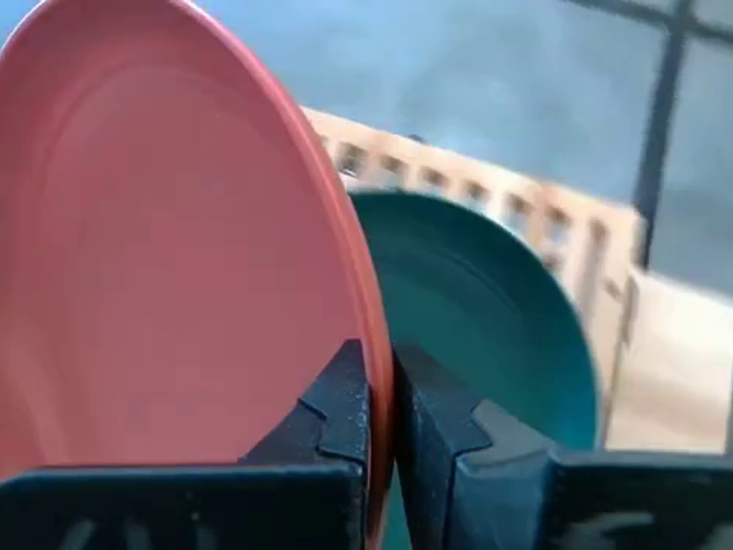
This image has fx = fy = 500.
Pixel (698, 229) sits 5.0 feet from the camera.
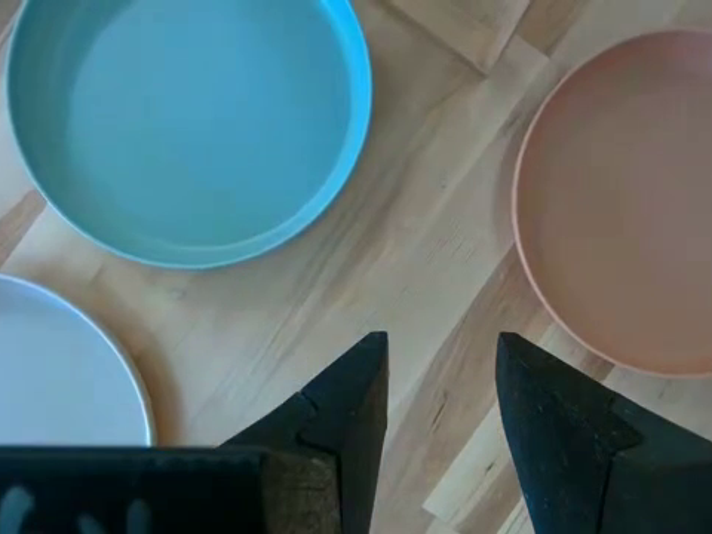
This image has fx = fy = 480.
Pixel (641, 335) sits 0.8 feet from the camera.
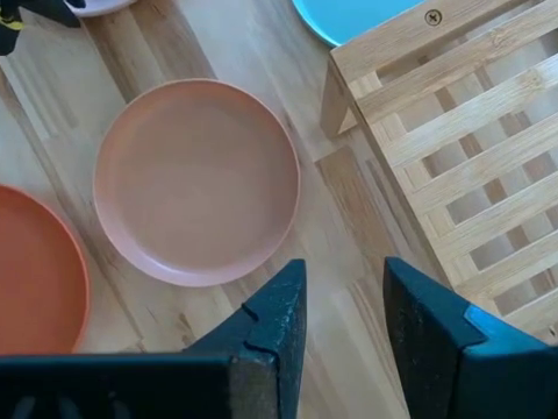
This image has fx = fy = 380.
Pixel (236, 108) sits 1.2 feet from the camera.
